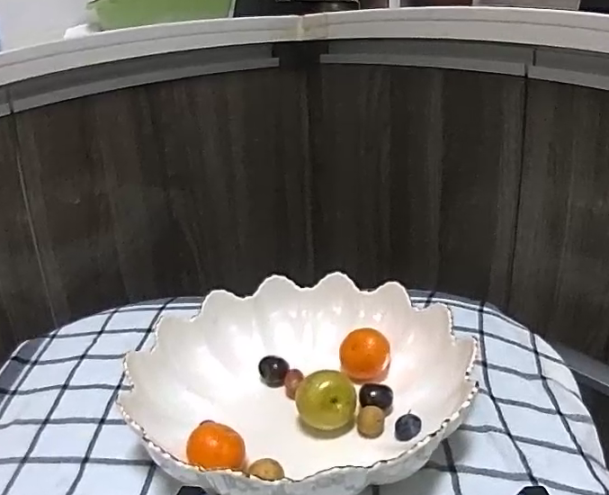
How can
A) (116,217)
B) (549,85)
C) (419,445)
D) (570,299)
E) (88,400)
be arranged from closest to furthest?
1. (419,445)
2. (88,400)
3. (549,85)
4. (570,299)
5. (116,217)

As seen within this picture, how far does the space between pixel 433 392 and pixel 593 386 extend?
27.3 cm

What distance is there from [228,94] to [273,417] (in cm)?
49.6

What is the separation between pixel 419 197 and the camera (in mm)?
729

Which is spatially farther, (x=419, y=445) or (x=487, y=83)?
(x=487, y=83)

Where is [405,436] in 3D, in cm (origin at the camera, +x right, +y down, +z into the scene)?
(7.6, 14.4, 40.1)

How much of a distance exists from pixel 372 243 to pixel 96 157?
16.29 inches

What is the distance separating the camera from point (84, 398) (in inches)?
19.47

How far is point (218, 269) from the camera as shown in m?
0.842

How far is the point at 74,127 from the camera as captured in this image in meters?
0.647

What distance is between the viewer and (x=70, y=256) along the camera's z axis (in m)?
0.684

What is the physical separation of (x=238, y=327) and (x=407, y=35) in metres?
0.406

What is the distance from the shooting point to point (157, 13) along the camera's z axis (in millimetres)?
968

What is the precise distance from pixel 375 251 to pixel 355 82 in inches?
9.94

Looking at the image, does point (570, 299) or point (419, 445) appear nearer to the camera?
point (419, 445)

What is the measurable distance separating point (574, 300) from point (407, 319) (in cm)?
22.5

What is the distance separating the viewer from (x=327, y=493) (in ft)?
1.021

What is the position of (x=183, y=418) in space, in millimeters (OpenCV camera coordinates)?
(-103, 139, 442)

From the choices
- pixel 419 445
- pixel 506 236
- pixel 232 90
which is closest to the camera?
pixel 419 445

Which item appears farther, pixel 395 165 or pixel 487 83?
pixel 395 165

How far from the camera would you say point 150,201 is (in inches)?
29.29

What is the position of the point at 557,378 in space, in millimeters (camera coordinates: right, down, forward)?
(238, 118, 473)

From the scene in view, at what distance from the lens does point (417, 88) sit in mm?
681
